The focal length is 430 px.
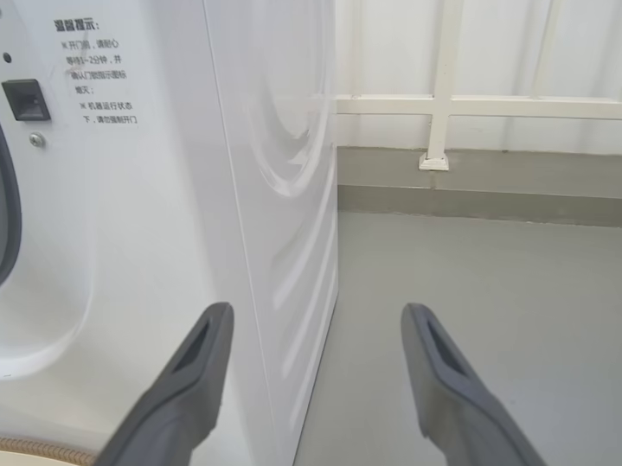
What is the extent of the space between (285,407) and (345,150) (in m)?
0.804

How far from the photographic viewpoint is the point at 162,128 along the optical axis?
0.637 feet

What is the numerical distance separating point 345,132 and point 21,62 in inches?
35.53

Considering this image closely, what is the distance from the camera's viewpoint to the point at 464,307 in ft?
2.374

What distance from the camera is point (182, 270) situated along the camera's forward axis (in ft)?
0.786

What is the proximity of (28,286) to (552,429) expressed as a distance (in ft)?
1.948

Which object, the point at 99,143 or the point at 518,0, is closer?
the point at 99,143

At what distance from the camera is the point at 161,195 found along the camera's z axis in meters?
0.215

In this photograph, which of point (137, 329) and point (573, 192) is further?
point (573, 192)

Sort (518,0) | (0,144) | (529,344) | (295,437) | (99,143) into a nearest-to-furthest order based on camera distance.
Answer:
(99,143) → (0,144) → (295,437) → (529,344) → (518,0)

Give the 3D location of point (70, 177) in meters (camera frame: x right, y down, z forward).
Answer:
(-0.139, -0.032, 0.242)

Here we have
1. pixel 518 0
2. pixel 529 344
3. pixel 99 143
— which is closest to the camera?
pixel 99 143

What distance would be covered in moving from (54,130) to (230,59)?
0.104 meters

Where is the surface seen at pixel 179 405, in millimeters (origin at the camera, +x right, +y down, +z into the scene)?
(-22, 29, 69)

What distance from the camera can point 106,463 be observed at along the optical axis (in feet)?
0.194

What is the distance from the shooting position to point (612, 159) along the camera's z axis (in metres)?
1.026

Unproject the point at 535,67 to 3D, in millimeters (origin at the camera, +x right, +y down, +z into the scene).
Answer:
(493, -362, 941)

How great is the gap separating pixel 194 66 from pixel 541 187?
3.009 ft

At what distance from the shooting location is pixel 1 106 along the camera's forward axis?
0.753 ft

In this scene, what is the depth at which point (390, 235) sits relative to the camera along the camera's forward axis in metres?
0.925

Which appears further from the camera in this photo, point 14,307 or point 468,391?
point 14,307

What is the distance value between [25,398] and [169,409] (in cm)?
40.1

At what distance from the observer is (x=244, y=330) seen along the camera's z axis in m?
0.296
